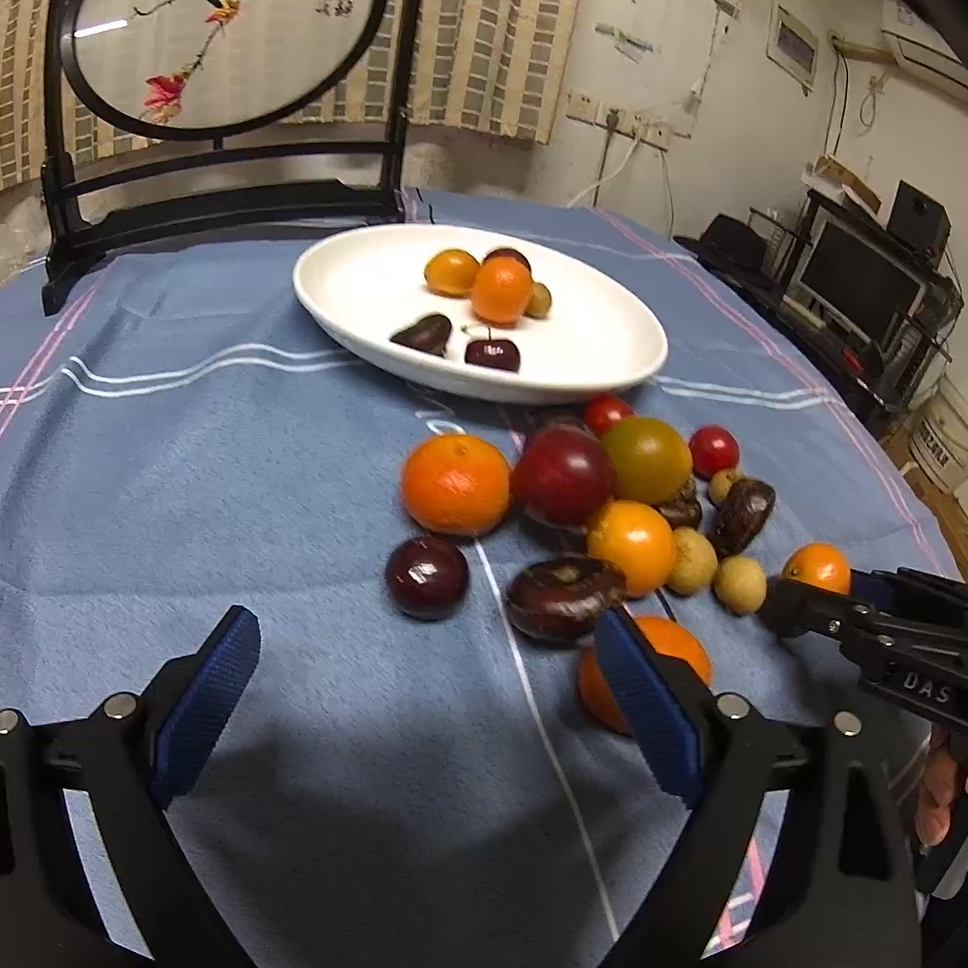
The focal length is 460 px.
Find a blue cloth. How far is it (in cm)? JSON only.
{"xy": [413, 794], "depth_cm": 11.4}
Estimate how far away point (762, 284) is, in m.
0.88
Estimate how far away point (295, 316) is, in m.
0.28
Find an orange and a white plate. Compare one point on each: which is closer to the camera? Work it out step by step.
Orange: pixel (454, 488), depth ≈ 16.3 cm
White plate: pixel (359, 280), depth ≈ 31.2 cm
Comparison: 16.3 < 31.2
Answer: orange
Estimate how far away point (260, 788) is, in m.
0.11
